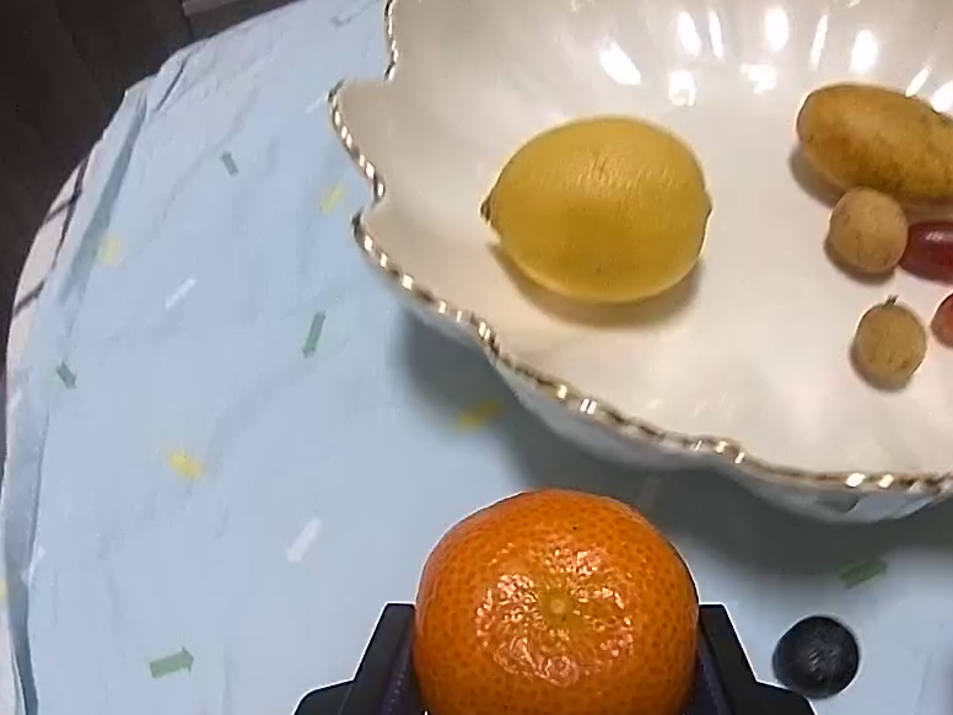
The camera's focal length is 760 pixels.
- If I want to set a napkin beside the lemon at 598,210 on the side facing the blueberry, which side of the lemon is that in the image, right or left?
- right
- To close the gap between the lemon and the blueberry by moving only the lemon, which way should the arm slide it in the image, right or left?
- right
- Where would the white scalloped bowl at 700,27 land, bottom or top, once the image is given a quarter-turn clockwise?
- bottom
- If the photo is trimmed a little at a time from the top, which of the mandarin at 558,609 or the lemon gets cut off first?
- the lemon
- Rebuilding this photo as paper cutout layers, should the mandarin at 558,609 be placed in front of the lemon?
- yes
